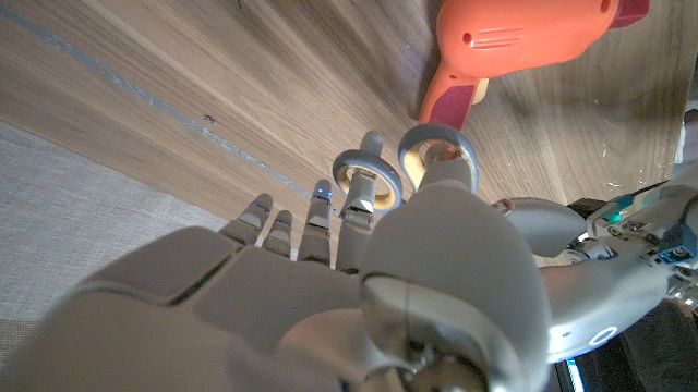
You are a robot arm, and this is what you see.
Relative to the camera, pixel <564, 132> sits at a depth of 0.288 m.
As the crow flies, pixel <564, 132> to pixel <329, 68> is 0.283 m.
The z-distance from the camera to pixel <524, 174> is 0.356 m.
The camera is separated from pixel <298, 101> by 0.292 m.
